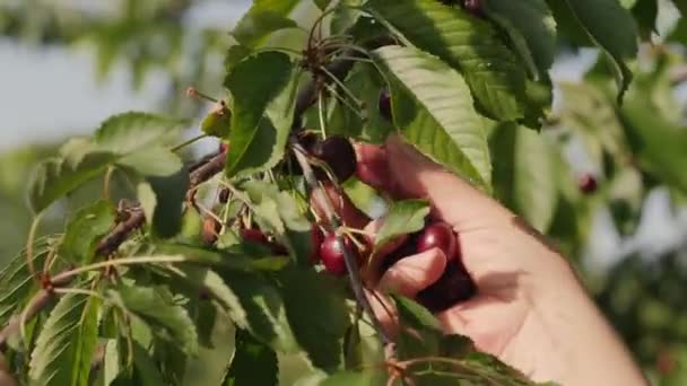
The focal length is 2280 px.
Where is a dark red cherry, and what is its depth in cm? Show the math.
Pixel: (449, 288)
Opposite edges: (425, 306), (468, 273)
Apparent size = √((468 - 425)² + (306 - 273)²) = 54 px
True size ≈ 2.8 cm
Depth = focal length · true size / apparent size = 2280 · 2.8 / 54 = 118.2 cm
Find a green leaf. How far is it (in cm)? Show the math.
Pixel: (436, 112)
Opposite edges: (389, 46), (489, 190)
Apparent size = √((489 - 389)² + (190 - 46)²) = 175 px
True size ≈ 8.4 cm
Depth = focal length · true size / apparent size = 2280 · 8.4 / 175 = 109.4 cm
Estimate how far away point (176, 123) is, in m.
1.002
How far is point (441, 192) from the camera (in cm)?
121.6
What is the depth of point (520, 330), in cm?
117.3
